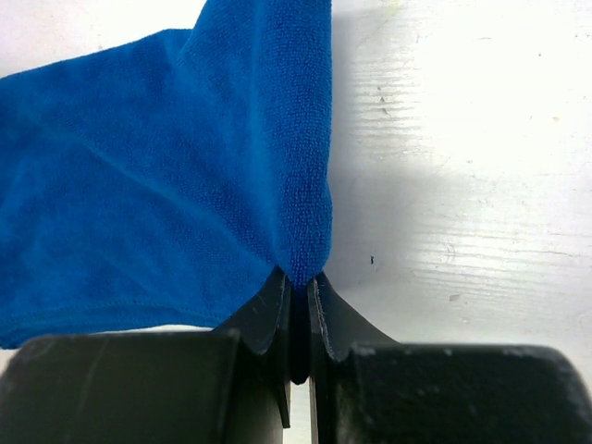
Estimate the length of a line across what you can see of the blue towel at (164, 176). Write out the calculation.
Physical span ~ 15.3 cm
Edge pixels: (164, 31), (166, 323)
Span in the image = sqrt((166 - 164)**2 + (323 - 31)**2) = 292 px
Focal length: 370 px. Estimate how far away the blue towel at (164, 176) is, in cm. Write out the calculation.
Distance from the camera = focal length * physical span / span in the image = 370 * 15.3 / 292 = 19.4 cm
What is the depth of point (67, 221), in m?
0.203
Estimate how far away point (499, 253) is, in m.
0.169
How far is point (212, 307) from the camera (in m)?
0.191
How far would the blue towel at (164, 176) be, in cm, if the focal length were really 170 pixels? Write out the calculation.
Distance from the camera = focal length * physical span / span in the image = 170 * 15.3 / 292 = 8.9 cm
